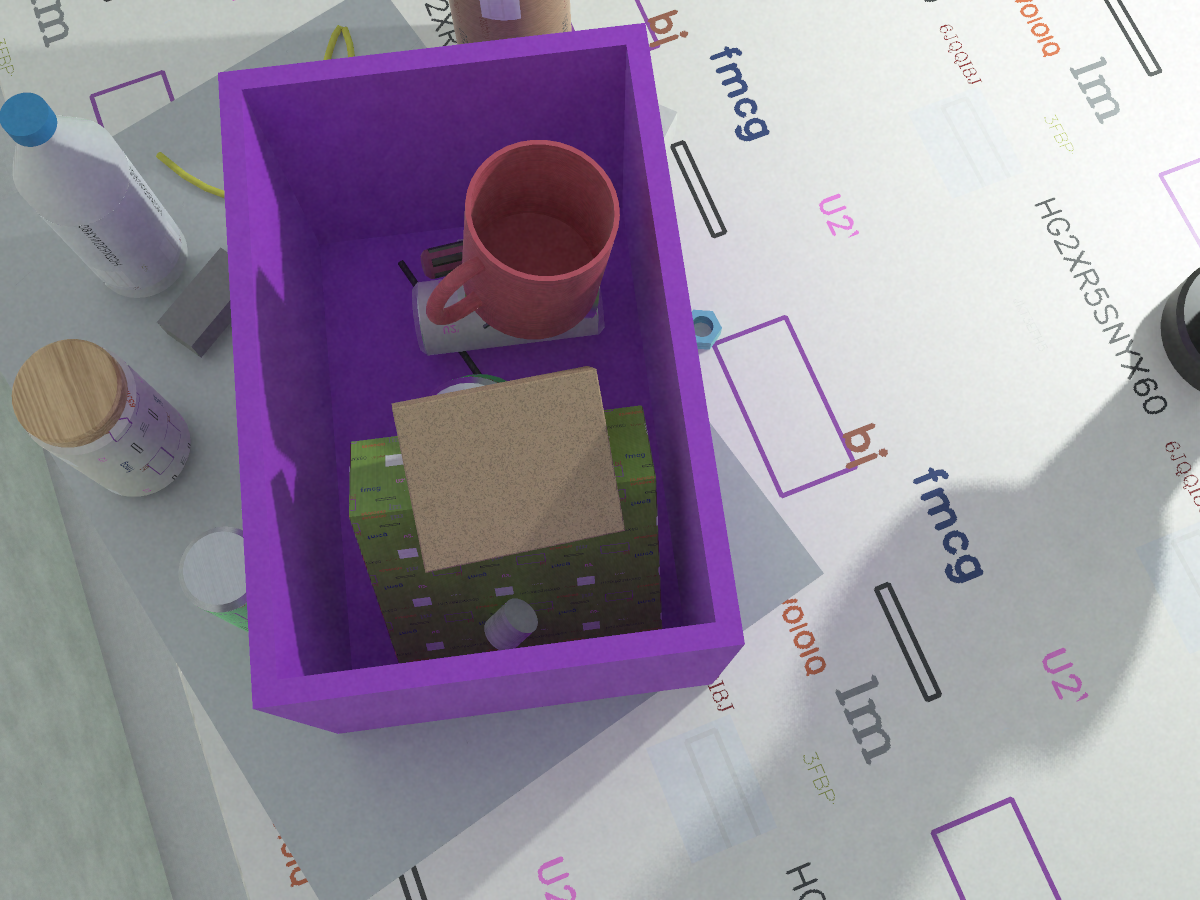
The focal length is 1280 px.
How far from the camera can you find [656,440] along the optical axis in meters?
0.932

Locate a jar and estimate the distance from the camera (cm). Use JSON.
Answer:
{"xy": [100, 417], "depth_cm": 79.8}

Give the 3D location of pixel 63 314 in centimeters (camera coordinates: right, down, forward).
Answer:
(-40.5, -10.2, 96.5)

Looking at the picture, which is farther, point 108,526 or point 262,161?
point 108,526

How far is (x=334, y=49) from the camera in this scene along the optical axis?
1.026 metres

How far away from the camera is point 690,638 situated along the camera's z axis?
2.219 feet

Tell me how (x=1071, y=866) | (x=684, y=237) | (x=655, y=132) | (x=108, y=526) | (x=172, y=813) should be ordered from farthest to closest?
(x=172, y=813) → (x=684, y=237) → (x=108, y=526) → (x=1071, y=866) → (x=655, y=132)

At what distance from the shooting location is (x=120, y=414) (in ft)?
2.660

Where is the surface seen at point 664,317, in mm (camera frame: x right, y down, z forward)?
(38, -78, 751)

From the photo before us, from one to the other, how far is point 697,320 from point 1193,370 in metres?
0.360

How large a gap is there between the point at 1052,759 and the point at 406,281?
575 mm

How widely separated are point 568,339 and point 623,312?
4.6 cm

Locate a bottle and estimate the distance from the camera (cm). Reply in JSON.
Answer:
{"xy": [93, 198], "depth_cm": 83.1}

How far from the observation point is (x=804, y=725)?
880mm

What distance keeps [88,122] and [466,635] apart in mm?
417

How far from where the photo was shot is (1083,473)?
36.52 inches

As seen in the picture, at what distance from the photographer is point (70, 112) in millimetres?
1012

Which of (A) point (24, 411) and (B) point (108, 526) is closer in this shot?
(A) point (24, 411)

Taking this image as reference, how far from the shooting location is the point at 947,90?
1013 millimetres
